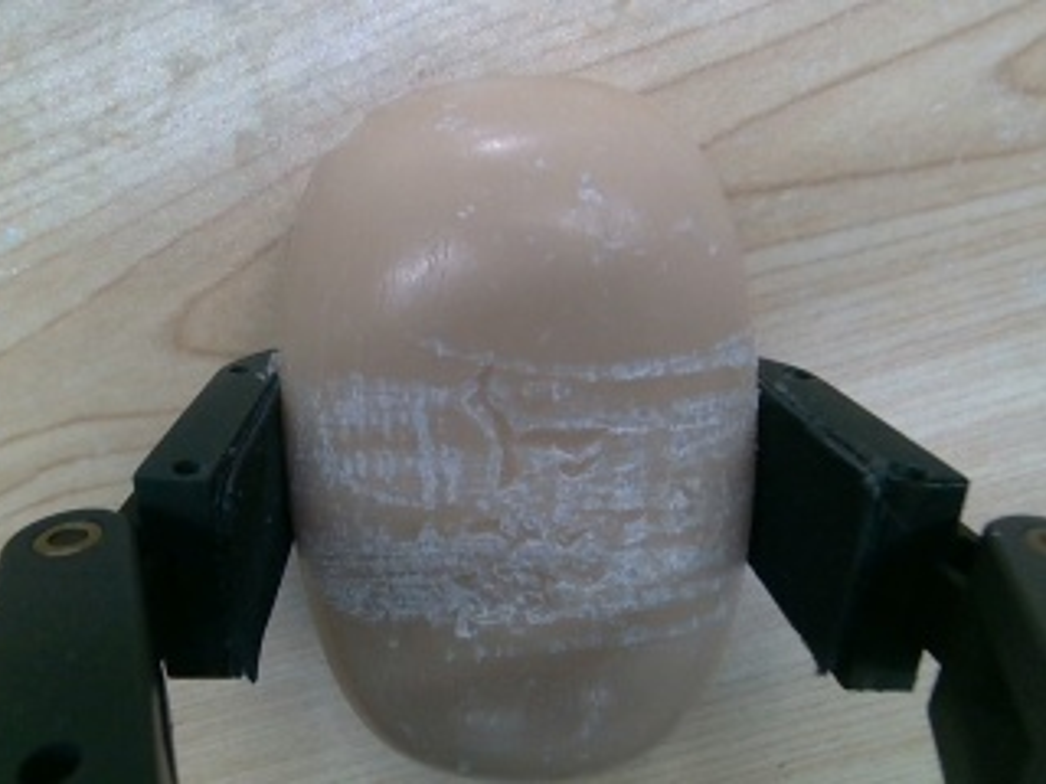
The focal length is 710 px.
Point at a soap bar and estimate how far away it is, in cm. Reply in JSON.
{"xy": [518, 351], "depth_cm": 6.8}
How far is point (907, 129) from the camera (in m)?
0.094
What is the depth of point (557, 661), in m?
0.073
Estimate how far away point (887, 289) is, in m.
0.099
